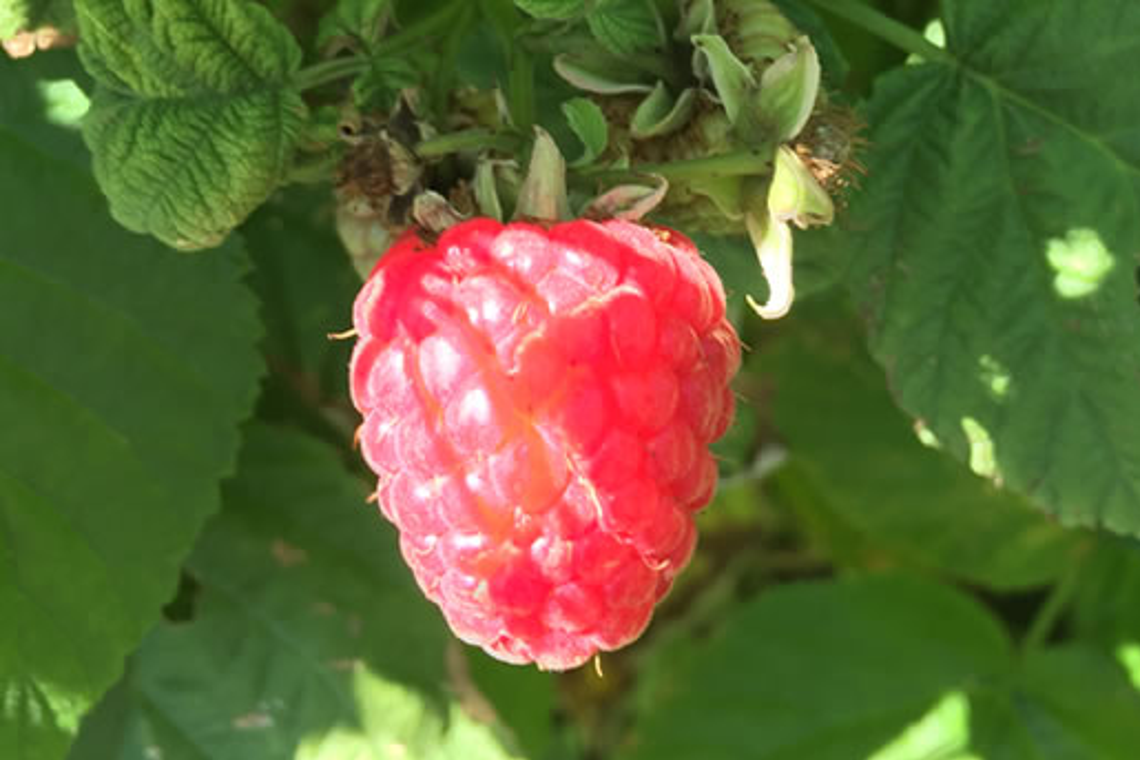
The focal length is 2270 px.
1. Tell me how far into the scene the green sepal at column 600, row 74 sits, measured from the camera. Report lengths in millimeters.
137 mm, roughly.
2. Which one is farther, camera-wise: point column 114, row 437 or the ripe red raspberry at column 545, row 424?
Point column 114, row 437 is deeper.
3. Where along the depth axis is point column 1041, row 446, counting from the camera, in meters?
Looks like 0.156 m.
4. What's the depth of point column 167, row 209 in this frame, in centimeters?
I'd estimate 12.9 cm.
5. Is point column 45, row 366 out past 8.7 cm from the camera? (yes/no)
yes
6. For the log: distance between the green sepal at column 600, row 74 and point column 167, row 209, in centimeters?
About 2.7 cm, straight-line.
